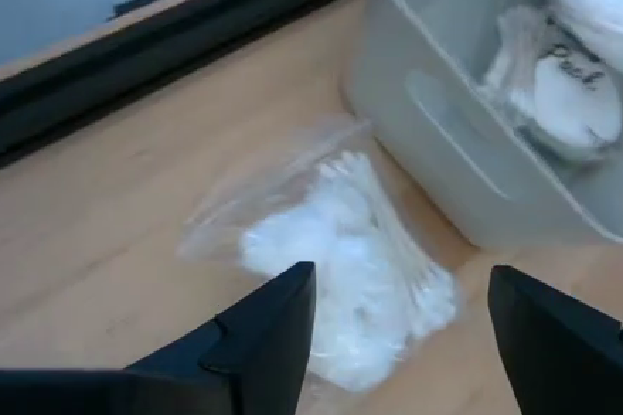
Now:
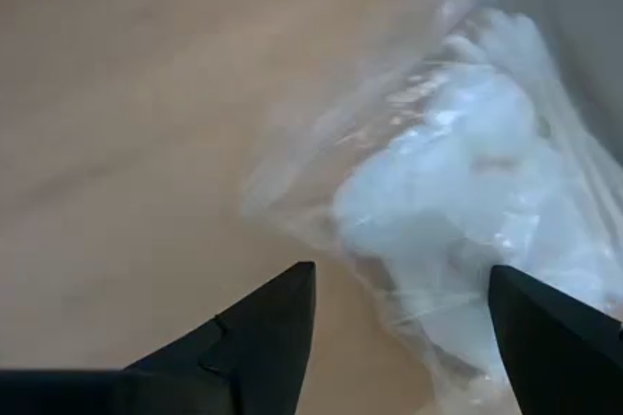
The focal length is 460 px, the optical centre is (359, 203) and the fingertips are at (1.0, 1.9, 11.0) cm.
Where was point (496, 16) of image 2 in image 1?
[345, 152]
